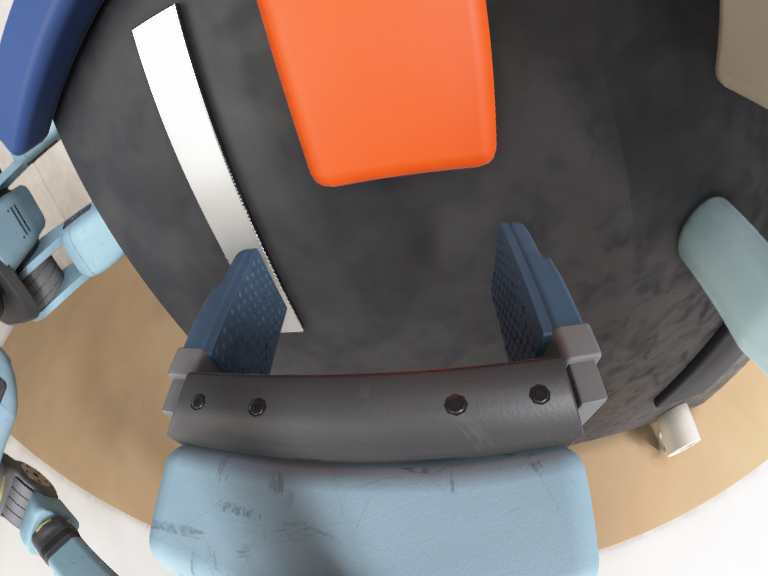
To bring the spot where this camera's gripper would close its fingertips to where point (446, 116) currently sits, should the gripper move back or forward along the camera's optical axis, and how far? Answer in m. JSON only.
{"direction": "back", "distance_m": 0.043}

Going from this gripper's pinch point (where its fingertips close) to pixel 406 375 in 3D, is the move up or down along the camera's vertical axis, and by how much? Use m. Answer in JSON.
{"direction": "down", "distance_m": 0.026}

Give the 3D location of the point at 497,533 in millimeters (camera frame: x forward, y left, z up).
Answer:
(40, -19, -41)

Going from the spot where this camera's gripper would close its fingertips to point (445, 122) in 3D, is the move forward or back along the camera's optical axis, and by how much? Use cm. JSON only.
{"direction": "back", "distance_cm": 4.1}

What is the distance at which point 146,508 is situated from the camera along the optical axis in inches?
19.59

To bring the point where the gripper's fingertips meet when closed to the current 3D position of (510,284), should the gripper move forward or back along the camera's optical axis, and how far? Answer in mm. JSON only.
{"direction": "back", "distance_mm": 28}

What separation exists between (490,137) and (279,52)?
72 mm

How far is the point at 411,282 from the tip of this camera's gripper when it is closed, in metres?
0.070

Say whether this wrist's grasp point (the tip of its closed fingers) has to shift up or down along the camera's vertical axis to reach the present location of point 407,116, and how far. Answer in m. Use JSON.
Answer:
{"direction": "up", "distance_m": 0.045}

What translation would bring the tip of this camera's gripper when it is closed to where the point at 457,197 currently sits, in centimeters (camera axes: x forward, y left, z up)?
(2.4, -3.9, 3.8)

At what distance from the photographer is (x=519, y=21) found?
0.091 meters

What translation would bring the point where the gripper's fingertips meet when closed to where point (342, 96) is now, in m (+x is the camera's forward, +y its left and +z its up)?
(-0.047, 0.011, 0.050)

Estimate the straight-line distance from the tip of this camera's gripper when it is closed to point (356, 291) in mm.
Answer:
76

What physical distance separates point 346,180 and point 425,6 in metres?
0.064

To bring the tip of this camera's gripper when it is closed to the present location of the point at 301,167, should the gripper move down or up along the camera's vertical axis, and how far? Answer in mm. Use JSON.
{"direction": "up", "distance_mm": 51}

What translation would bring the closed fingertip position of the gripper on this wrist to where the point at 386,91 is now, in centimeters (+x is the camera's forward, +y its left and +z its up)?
(-4.8, -0.3, 5.1)

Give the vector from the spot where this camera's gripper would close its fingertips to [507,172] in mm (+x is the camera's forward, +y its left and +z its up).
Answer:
(12, -63, 49)

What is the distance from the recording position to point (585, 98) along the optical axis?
110 mm

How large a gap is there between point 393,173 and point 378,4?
0.057 m

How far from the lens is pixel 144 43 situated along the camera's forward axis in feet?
0.283
